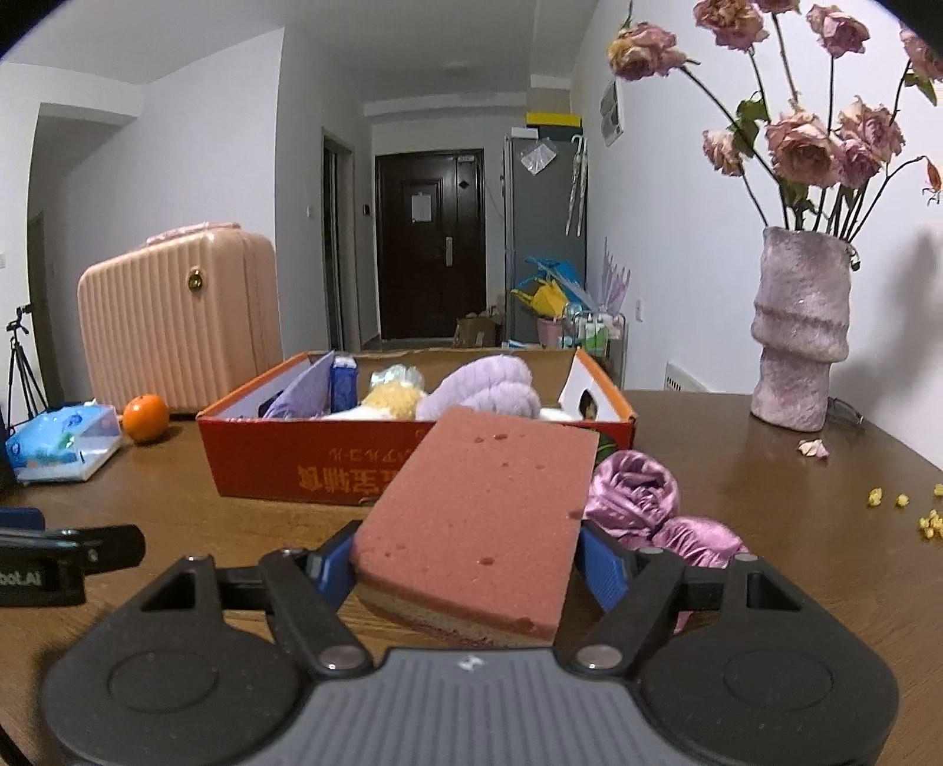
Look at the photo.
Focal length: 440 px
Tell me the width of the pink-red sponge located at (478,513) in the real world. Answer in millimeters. ~63 mm
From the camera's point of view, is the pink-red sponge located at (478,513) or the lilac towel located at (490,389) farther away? The lilac towel
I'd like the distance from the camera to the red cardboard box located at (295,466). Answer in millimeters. ~300 mm
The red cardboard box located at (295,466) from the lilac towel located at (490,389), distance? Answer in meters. ~0.150 m
